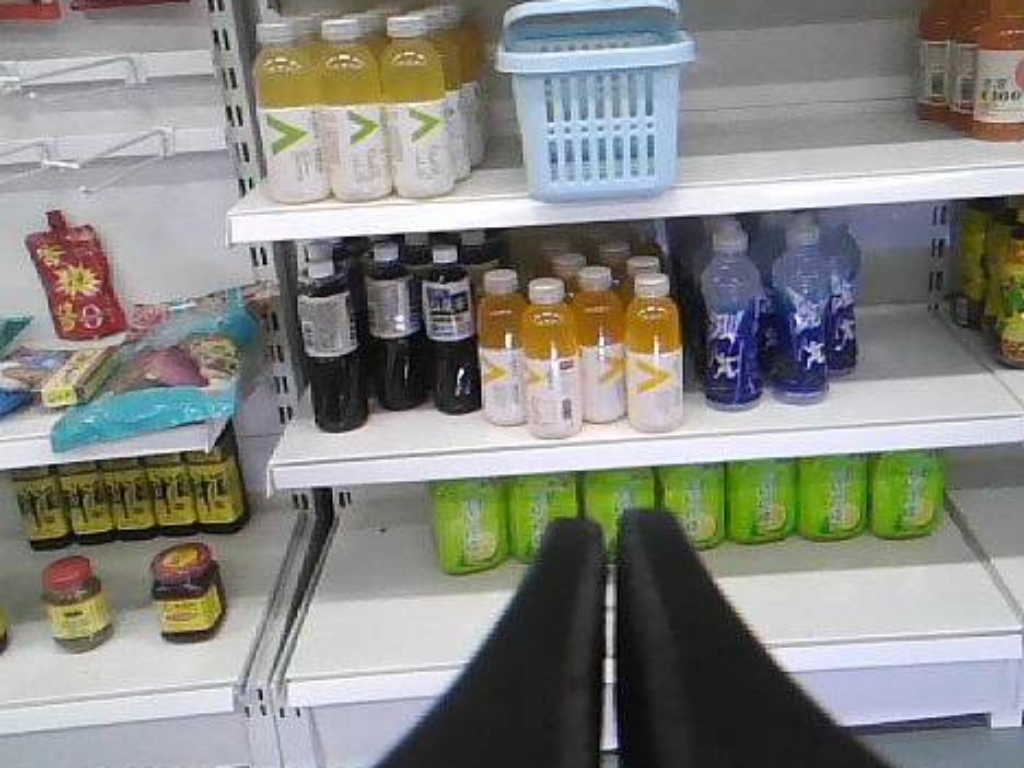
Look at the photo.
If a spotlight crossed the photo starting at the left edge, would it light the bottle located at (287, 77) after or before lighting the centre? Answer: before
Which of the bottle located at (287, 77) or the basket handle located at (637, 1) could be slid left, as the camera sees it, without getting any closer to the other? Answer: the bottle
